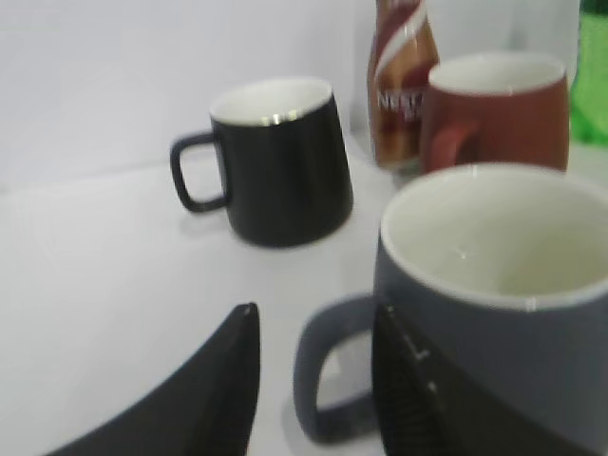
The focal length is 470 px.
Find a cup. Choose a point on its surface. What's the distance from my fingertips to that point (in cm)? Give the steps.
Where the fingertips would meet: at (314, 350), depth ≈ 12.0 cm
Cup: at (275, 133), depth ≈ 27.0 cm
Forward = object depth - fingertip depth = 27.0 - 12.0 = 15.0 cm
Right of the fingertips ≈ -1.9 cm
Down from the fingertips ≈ -8.1 cm
Straight-line distance = sqrt(forward^2 + right^2 + down^2) = sqrt(15.0^2 + (-1.9)^2 + (-8.1)^2) = 17.2 cm
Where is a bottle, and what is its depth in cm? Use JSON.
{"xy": [404, 49], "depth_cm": 33.1}
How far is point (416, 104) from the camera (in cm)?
34.3
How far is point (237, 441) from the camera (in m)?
0.09
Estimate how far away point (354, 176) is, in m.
0.38
